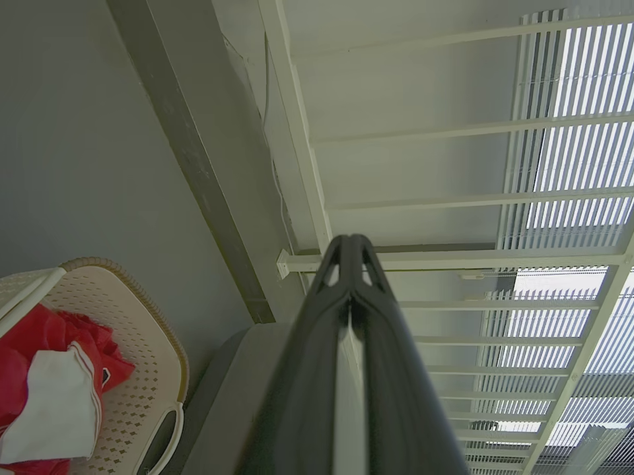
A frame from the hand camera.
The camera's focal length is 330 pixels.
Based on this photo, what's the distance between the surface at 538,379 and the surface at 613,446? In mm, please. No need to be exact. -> Going straight from the surface at 538,379 to the surface at 613,446 covers 983 mm.
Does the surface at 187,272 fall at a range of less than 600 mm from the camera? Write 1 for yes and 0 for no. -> 0
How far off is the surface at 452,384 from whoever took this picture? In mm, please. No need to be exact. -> The distance from the camera to the surface at 452,384 is 1281 mm.
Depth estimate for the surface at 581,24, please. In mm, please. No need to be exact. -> The estimated depth of the surface at 581,24 from the camera is 601 mm.
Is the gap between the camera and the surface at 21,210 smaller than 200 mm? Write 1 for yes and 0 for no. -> 0
